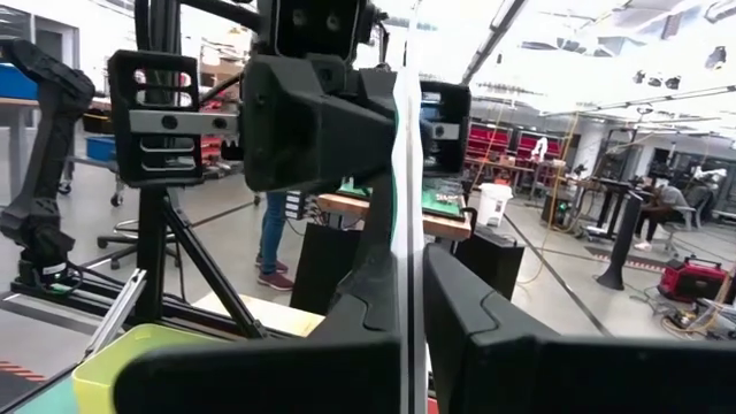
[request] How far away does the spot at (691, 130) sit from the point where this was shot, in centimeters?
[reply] Approximately 481.8 centimeters.
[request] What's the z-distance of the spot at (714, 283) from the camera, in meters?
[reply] Somewhere near 4.024 meters.
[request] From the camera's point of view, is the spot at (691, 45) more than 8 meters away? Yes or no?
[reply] No
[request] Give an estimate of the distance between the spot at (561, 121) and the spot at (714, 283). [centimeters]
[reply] approx 258.3 centimeters
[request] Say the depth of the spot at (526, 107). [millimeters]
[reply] 5234 millimeters, roughly.
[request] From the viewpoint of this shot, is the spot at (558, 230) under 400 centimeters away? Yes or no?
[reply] No
